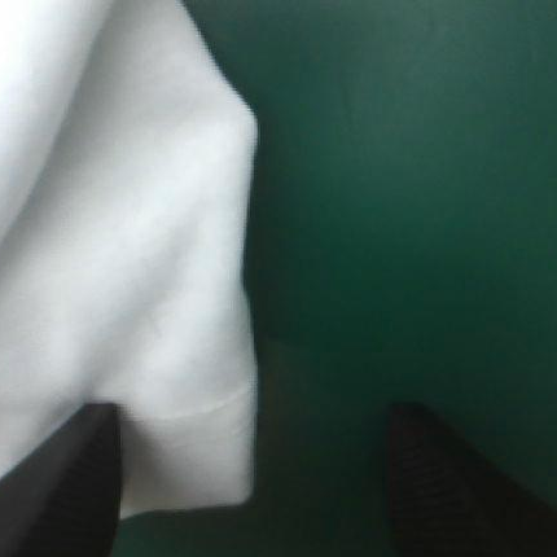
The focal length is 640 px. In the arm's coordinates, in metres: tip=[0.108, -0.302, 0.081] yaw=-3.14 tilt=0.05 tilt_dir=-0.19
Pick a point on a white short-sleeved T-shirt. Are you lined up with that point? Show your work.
White short-sleeved T-shirt: at (39, 233)
Spot straight below the gripper: (261, 442)
Offset right in the picture ≈ -0.036 m
Offset up in the picture ≈ 0.042 m
Picture right, in the arm's axes = (cos(yaw), sin(yaw)) = (cos(-3.14), sin(-3.14)) = (-1.000, -0.002)
Picture up, in the arm's axes = (-sin(yaw), cos(yaw)) = (0.002, -1.000)
Move = offset right × picture right + offset up × picture up = -0.036 × (-1.000, -0.002) + 0.042 × (0.002, -1.000) = (0.036, -0.042) m
Goal = tip + move = (0.108, -0.302) + (0.036, -0.042) = (0.144, -0.344) m
Length of the move = √(0.036² + (-0.042)²) = 0.055 m
Lined up (within 0.02 m)? 0.055 ≥ 0.02, so no
